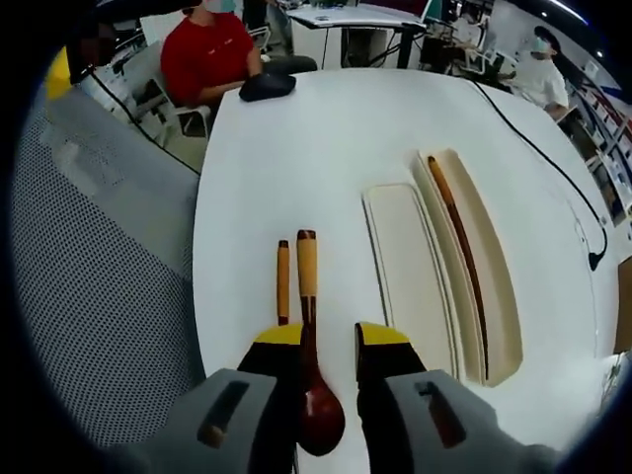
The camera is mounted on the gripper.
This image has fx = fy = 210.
Q: What's the depth to the point at (401,185)? Report lengths in cm. Digits only.
A: 19.6
Q: Is the point at (321,330) or the white round tabletop @ (326,148) the nearer one?
A: point at (321,330)
Q: Is the point at (456,316) set back farther from the camera than the point at (282,197)? Yes or no?
A: no
Q: Depth estimate for the cream oblong cutlery case @ (489,326), please. Report lengths in cm. Digits only.
A: 12.7
Q: The point at (261,181) or the point at (429,344): which one is farther away from the camera?
A: point at (261,181)
